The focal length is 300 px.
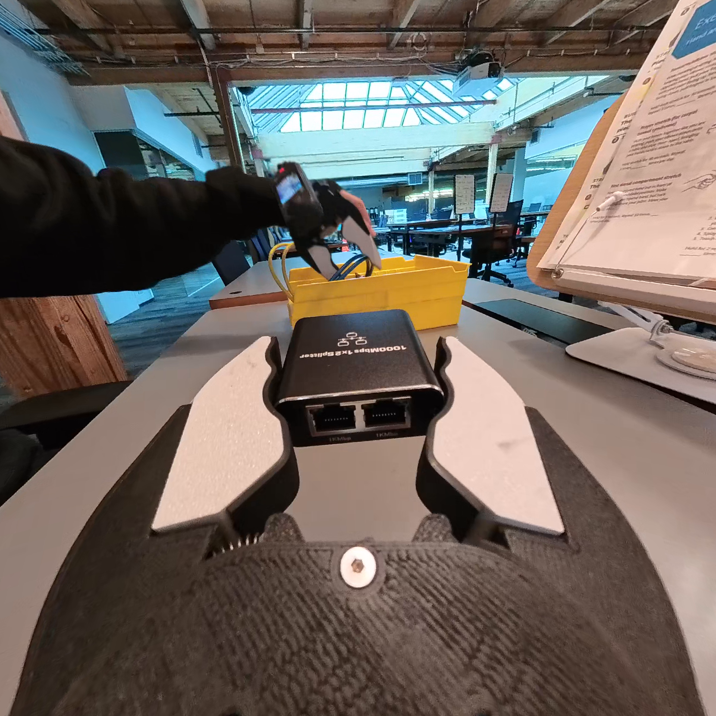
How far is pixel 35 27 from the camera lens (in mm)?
3424

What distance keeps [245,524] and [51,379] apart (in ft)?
3.292

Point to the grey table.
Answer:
[581, 445]

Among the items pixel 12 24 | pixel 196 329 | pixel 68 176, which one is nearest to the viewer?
pixel 68 176

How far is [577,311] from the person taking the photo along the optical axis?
0.538 metres

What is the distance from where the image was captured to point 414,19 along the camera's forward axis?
4.180m

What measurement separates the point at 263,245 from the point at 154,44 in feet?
11.086

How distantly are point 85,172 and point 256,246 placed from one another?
3.357 meters

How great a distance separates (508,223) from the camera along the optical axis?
3437 millimetres

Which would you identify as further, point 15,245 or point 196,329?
point 196,329

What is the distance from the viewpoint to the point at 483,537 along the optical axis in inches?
2.51

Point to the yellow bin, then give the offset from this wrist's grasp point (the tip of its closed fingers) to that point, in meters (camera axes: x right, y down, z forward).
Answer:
(387, 294), offset (0.046, -0.090, 0.320)

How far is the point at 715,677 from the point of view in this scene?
118 millimetres

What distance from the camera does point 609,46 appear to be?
471.4cm

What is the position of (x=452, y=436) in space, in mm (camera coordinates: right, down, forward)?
(25, 20, 79)

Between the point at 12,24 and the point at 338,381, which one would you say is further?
the point at 12,24

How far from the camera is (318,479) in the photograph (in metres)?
0.228

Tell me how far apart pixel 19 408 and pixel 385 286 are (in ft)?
1.843

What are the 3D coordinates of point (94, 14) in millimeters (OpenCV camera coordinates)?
(-3063, -3989, 3487)

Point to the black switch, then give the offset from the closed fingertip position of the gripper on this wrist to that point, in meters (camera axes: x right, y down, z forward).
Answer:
(354, 364), offset (-0.001, 0.010, -0.043)
